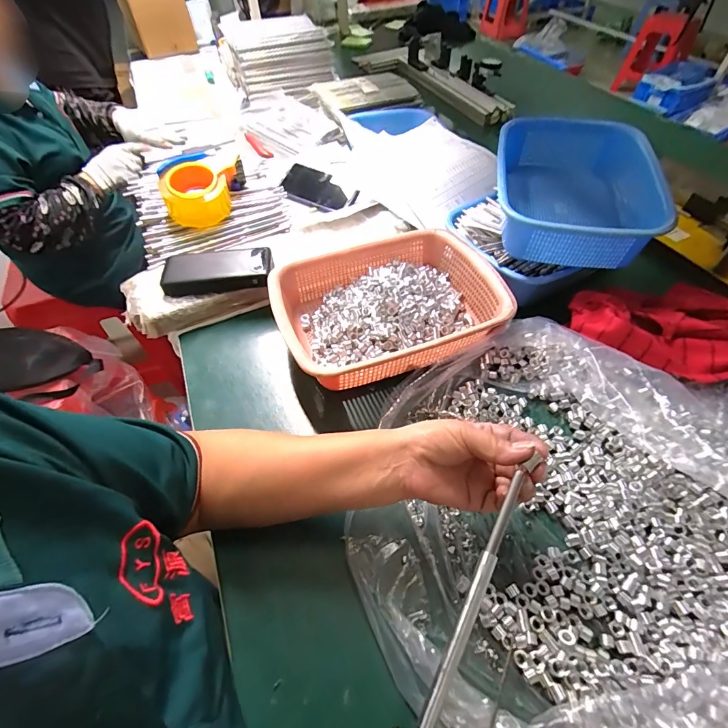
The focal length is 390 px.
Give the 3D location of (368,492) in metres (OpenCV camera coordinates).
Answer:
(0.004, 0.111, 0.336)

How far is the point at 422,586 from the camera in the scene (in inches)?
14.42

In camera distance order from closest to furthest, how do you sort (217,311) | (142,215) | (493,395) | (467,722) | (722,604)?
(467,722) → (722,604) → (493,395) → (217,311) → (142,215)

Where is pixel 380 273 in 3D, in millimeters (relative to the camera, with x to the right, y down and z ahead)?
(25, -134, 573)

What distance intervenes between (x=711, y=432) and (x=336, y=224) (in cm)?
57.5

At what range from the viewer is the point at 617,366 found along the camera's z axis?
0.466 meters

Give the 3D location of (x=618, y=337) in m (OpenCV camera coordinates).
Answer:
(0.294, -0.031, 0.451)

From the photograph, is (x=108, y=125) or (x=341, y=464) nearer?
(x=341, y=464)

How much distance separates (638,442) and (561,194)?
1.247 feet

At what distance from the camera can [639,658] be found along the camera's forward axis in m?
0.321

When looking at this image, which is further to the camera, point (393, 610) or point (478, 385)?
point (478, 385)

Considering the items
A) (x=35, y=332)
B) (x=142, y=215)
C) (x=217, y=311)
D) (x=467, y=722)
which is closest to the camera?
(x=467, y=722)

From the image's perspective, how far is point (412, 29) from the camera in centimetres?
132.7

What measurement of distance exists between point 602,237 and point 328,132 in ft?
2.240

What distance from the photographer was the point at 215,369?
527 mm

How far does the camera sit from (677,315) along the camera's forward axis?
0.466m

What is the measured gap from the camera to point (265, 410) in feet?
1.604

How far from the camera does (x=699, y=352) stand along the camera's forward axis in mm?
446

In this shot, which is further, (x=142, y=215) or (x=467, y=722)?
(x=142, y=215)

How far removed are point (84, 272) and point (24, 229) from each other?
175 millimetres

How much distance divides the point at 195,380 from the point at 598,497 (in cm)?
48.9

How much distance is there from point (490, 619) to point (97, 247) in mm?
986

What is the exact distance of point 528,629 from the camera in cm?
33.7
